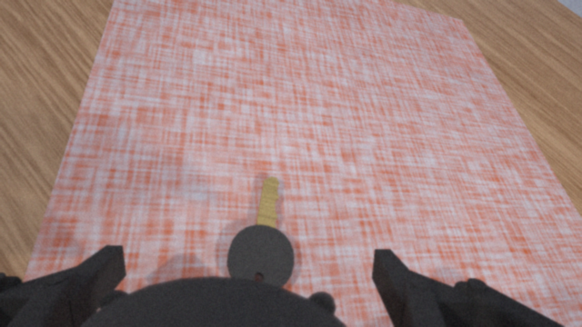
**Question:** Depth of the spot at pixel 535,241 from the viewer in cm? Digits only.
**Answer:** 18.3

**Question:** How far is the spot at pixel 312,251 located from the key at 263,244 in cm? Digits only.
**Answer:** 2.3

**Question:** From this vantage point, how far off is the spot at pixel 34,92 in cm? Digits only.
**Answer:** 13.7

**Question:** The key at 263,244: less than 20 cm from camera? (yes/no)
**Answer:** yes

